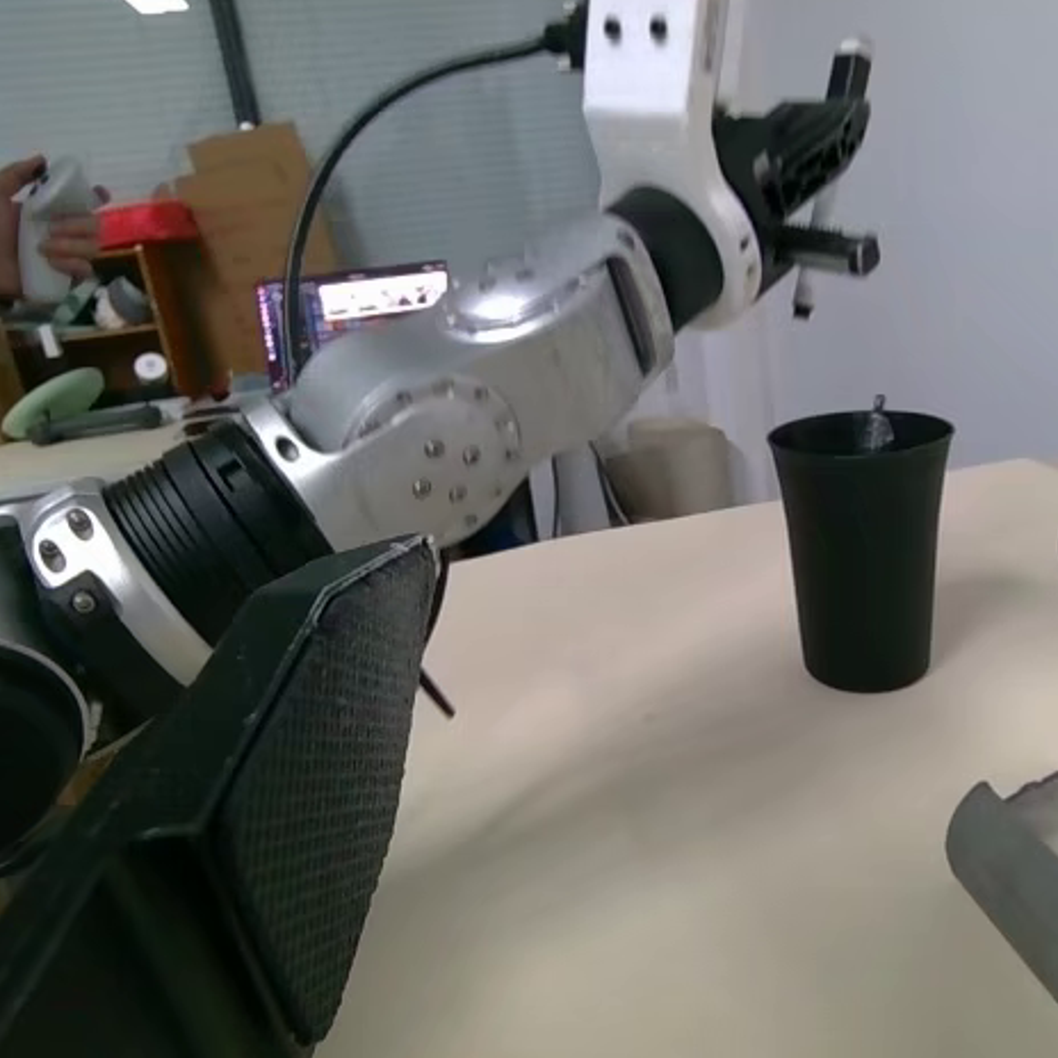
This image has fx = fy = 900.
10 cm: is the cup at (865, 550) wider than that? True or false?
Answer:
false
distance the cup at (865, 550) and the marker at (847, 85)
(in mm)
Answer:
186 mm
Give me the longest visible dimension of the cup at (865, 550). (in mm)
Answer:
134 mm
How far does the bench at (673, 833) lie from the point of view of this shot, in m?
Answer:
0.330 m
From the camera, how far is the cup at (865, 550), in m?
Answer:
0.389 m
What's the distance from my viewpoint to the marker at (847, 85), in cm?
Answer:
34.0 cm
